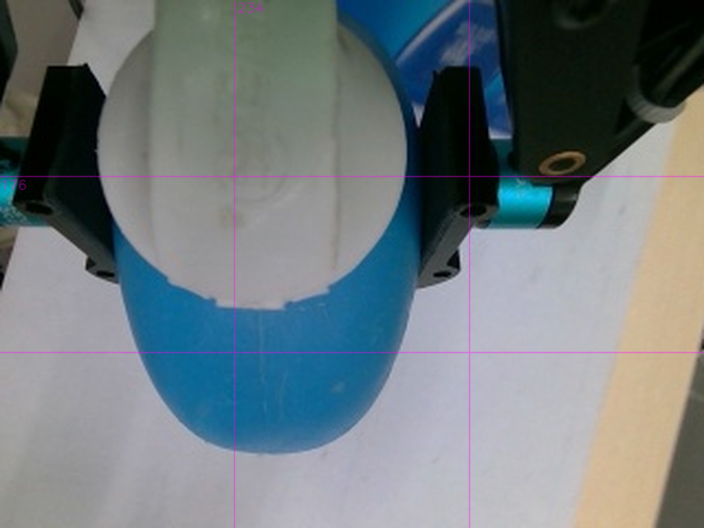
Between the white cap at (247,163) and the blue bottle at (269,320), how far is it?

roughly 2.8 cm

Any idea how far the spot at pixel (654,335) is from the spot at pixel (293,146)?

roughly 50.5 cm

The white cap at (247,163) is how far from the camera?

roughly 5.3 cm

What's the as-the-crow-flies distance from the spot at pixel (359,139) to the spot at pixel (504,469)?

roughly 41.9 cm

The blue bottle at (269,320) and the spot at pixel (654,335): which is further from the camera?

the spot at pixel (654,335)

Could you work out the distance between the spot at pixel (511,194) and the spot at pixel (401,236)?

roughly 2.0 cm

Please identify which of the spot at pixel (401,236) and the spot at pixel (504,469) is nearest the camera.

the spot at pixel (401,236)

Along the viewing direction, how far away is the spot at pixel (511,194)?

roughly 8.3 cm

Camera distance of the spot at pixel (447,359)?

roughly 40.4 cm

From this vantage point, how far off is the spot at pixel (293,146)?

roughly 5.4 cm

